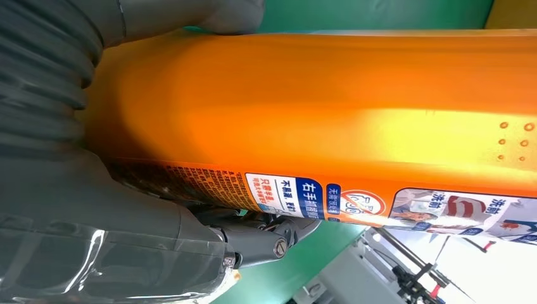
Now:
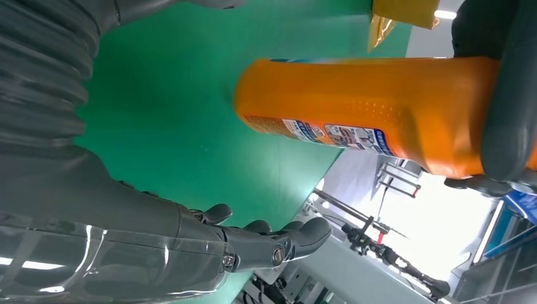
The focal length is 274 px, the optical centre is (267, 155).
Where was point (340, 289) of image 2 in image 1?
out of view
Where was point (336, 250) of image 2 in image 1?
[383, 292]
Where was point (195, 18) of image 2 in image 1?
[278, 18]
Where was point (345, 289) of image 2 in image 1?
out of view
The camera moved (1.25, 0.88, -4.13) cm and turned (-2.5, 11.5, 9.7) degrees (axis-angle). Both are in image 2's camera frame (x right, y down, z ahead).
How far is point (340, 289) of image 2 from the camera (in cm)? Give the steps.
In image 1: out of view, so can't triangulate
Depth ~ 135.0 cm
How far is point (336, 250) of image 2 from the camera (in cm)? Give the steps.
In image 1: (383, 292)
Lens distortion: small
With the camera's turn undone = (383, 292) rotated by (2.5, -11.5, -9.7) degrees = (339, 254)
Disparity in y = 254 - 250 = 4 px, too small to triangulate
Depth ~ 147.3 cm
